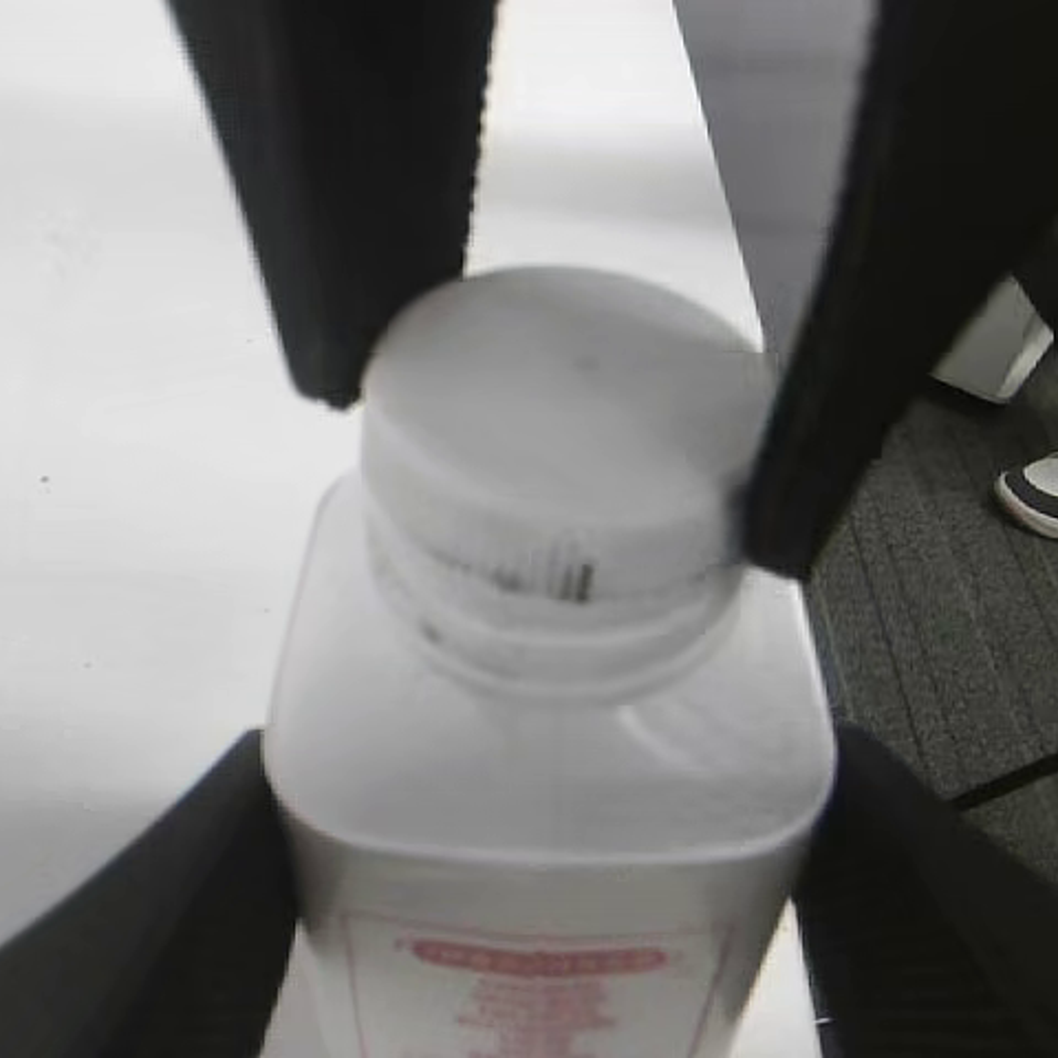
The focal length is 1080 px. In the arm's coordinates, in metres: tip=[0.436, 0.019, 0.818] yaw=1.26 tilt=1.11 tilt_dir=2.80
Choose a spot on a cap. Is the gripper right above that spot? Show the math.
Cap: at (565, 419)
Spot straight below the gripper: (553, 813)
Error right in the picture ≈ -0.003 m
Error up in the picture ≈ 0.014 m
Picture right, in the arm's axes = (cos(yaw), sin(yaw)) = (cos(1.26), sin(1.26)) = (0.306, 0.952)
Picture up, in the arm's axes = (-sin(yaw), cos(yaw)) = (-0.952, 0.306)
Move = error right × picture right + error up × picture up = -0.003 × (0.306, 0.952) + 0.014 × (-0.952, 0.306) = (-0.014, 0.001) m
New position = tip + move = (0.436, 0.019) + (-0.014, 0.001) = (0.422, 0.020) m
Length of the move = √((-0.014)² + 0.001²) = 0.014 m
Lined up (within 0.02 m)? 0.014 < 0.02, so yes
